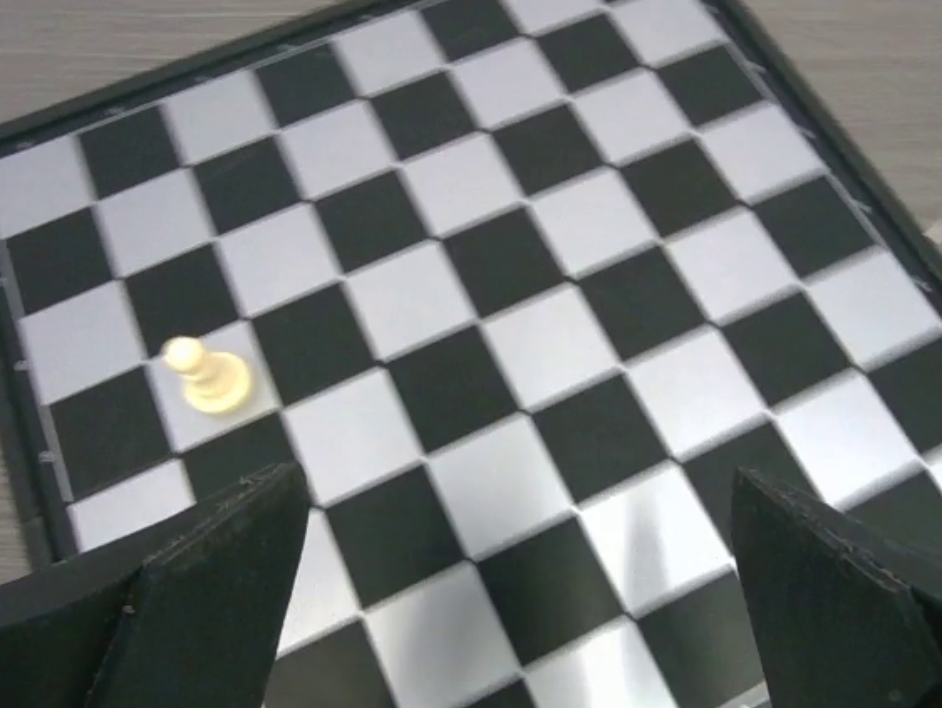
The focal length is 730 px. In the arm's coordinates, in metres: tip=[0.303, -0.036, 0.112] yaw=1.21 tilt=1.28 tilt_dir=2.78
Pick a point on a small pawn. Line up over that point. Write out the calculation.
Small pawn: at (217, 374)
Going straight down, the gripper lands at: (519, 557)
Offset right in the image: about -0.097 m
Offset up in the image: about 0.055 m
Image right, in the arm's axes = (cos(yaw), sin(yaw)) = (cos(1.21), sin(1.21)) = (0.353, 0.936)
Image up, in the arm's axes = (-sin(yaw), cos(yaw)) = (-0.936, 0.353)
Move = offset right * image right + offset up * image up = -0.097 * (0.353, 0.936) + 0.055 * (-0.936, 0.353) = (-0.086, -0.071) m
Goal = tip + move = (0.303, -0.036) + (-0.086, -0.071) = (0.217, -0.107) m
Length of the move = sqrt((-0.086)^2 + (-0.071)^2) = 0.112 m
Already lined up (within 0.02 m)? 0.112 >= 0.02, so no
